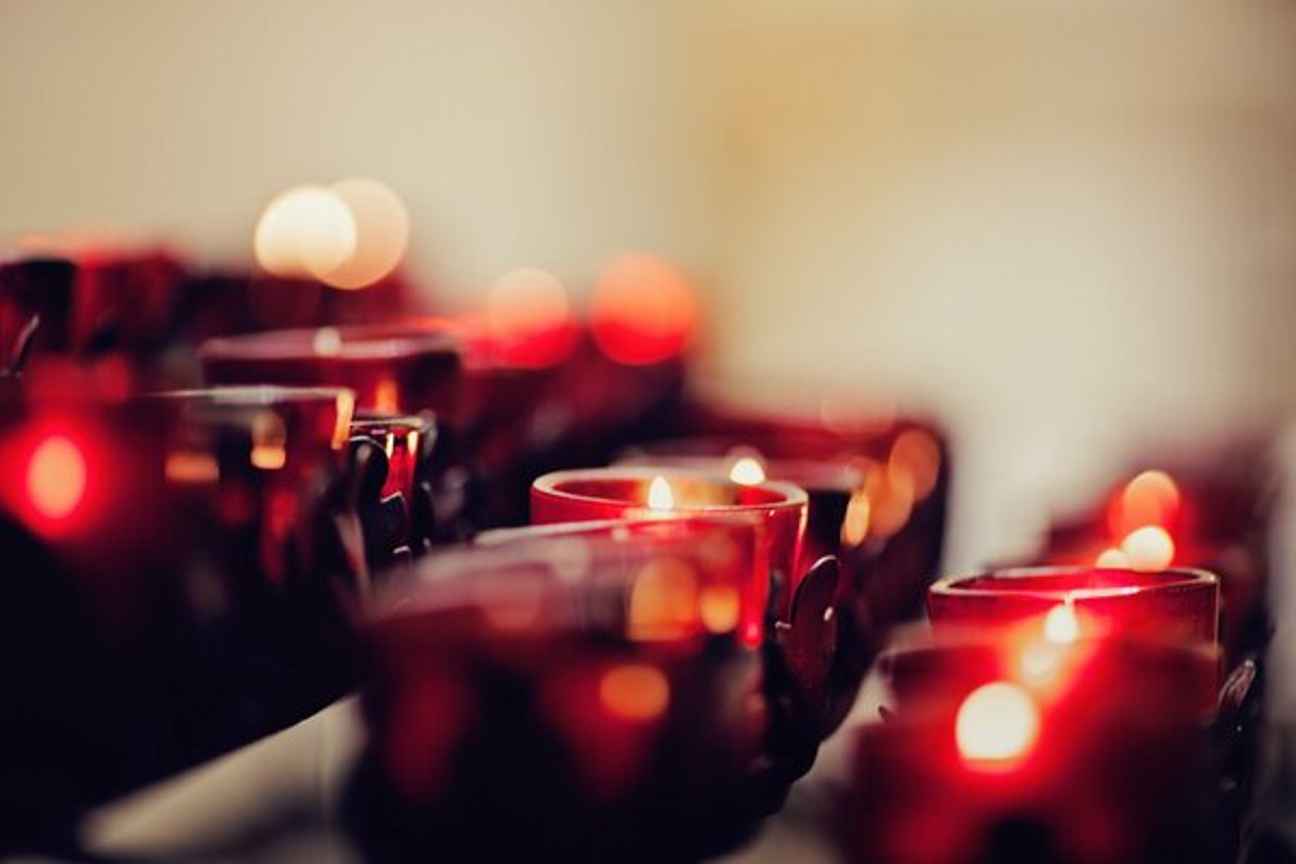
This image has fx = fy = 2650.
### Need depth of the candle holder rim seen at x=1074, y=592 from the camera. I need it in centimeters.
about 54.0 cm

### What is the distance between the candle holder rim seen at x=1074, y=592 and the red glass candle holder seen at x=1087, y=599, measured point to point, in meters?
about 0.005 m

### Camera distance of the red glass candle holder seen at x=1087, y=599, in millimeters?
about 536 mm

